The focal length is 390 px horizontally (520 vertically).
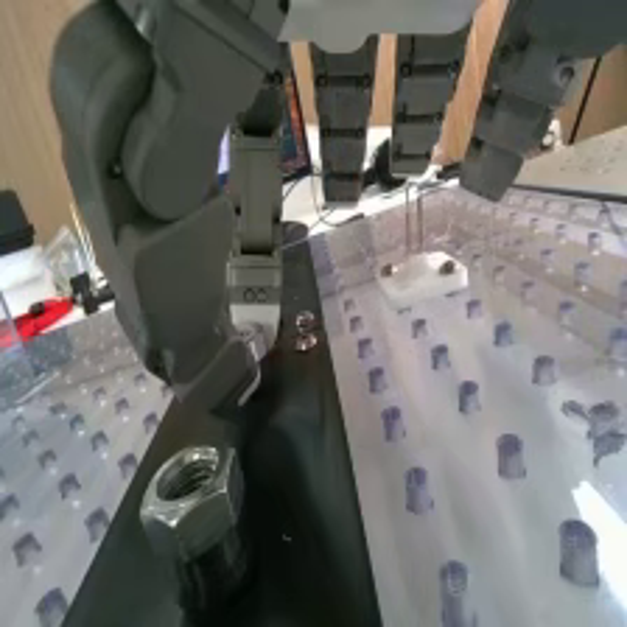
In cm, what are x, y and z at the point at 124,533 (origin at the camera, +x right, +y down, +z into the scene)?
(-5.0, 4.4, 9.9)

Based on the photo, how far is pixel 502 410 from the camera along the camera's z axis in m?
0.108

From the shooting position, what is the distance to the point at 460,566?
0.246ft

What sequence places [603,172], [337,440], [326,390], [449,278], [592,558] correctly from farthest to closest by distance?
[603,172], [449,278], [326,390], [337,440], [592,558]

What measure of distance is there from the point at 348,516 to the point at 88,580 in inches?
2.46

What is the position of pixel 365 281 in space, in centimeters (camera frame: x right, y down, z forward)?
(2.9, -1.4, 23.5)

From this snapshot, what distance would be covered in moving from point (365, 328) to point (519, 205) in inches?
6.41

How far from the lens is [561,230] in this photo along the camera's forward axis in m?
0.206

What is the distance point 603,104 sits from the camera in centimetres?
255.0

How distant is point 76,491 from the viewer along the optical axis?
13.9 cm

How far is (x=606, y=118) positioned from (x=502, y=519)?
3.297m

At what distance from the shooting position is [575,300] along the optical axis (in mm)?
143

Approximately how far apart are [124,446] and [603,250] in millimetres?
218

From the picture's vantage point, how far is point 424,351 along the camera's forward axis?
147mm

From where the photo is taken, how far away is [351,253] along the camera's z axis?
0.979 feet

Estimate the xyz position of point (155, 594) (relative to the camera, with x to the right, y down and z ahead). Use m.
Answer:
(-0.035, 0.046, 0.081)

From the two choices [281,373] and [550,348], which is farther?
[281,373]

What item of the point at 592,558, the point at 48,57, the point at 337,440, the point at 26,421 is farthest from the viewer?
the point at 48,57

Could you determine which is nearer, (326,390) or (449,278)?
(326,390)

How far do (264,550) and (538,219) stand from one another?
223 millimetres

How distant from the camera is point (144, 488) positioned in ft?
0.371

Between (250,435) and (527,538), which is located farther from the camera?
(250,435)

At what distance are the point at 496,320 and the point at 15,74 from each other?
3162 millimetres
